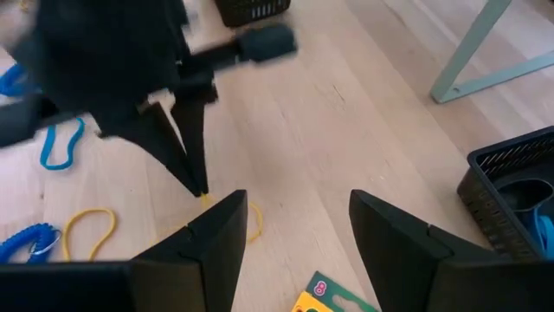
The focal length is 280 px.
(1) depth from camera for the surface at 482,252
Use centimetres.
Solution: 6.2
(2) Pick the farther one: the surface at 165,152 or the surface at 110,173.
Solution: surface at 110,173
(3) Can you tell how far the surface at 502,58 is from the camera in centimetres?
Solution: 31.6
